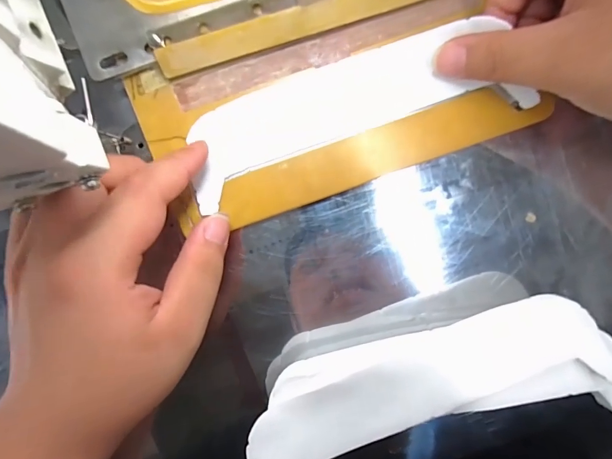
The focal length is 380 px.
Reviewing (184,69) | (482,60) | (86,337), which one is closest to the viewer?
(86,337)

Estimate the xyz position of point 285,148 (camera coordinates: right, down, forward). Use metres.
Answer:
(-0.012, -0.047, 0.220)

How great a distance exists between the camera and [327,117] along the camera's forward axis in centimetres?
21.5

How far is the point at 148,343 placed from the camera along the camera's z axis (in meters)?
0.167

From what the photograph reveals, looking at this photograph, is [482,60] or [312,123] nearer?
[482,60]

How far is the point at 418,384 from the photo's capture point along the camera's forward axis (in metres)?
0.188

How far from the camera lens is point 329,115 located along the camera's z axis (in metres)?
0.214

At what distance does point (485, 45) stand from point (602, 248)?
0.145 meters

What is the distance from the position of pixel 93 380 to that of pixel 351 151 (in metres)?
0.168

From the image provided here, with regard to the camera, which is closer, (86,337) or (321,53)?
(86,337)

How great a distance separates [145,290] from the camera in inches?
6.80

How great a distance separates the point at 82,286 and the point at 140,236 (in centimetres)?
2.9

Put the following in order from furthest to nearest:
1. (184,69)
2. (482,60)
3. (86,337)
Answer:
(184,69) > (482,60) > (86,337)

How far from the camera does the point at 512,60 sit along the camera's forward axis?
0.175 metres

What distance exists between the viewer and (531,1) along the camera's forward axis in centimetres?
18.8

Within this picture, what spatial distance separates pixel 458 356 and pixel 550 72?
0.142m

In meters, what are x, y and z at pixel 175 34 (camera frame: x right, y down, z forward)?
(-0.068, -0.103, 0.202)

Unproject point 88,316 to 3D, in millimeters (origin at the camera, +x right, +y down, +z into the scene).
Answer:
(-88, 35, 156)

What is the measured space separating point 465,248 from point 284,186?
115 millimetres

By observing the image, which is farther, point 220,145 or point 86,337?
point 220,145

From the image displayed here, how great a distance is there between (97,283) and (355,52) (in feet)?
0.578

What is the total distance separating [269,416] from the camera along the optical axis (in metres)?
0.198

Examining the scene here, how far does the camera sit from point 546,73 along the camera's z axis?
16.7 centimetres
